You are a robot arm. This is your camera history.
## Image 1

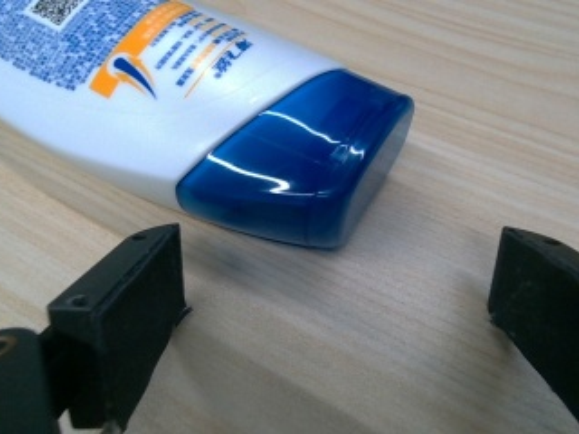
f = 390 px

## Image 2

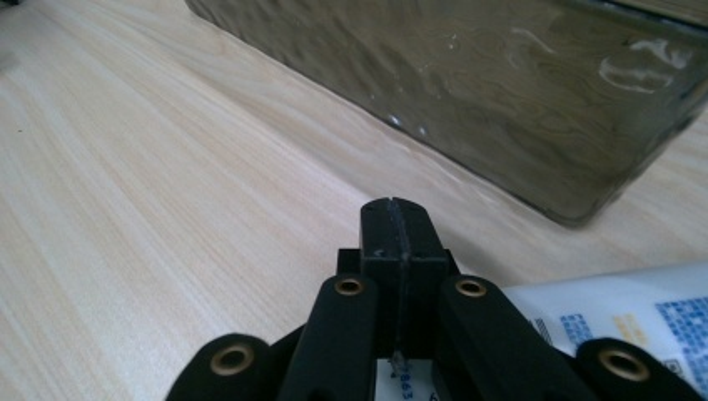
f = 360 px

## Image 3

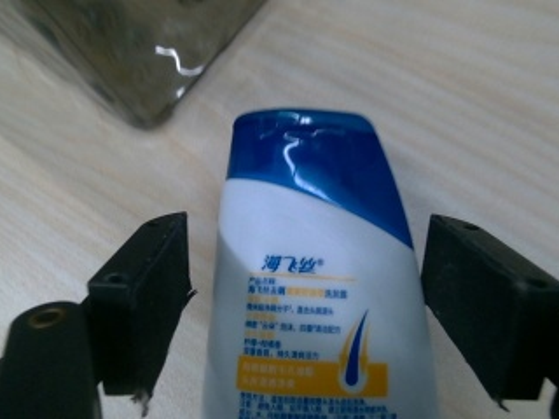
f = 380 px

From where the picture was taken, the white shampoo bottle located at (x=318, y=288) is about 9cm away.
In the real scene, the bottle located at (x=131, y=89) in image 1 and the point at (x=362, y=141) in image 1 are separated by 6cm, point to point.
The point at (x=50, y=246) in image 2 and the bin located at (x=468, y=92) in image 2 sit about 18cm from each other.
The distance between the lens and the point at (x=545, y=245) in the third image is 12cm.
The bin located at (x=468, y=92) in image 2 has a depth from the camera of 11cm.
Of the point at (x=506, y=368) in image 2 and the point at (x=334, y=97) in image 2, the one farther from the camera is the point at (x=334, y=97) in image 2.
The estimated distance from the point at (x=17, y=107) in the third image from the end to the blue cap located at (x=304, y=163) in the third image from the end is 8cm.
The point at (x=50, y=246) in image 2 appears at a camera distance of 16cm.
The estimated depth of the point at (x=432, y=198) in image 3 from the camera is 13cm.
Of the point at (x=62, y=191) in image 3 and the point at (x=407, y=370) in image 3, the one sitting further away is the point at (x=62, y=191) in image 3.
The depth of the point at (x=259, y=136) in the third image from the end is 9cm.
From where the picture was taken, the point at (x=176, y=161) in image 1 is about 9cm away.
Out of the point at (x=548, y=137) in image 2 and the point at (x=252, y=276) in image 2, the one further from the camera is the point at (x=252, y=276) in image 2.
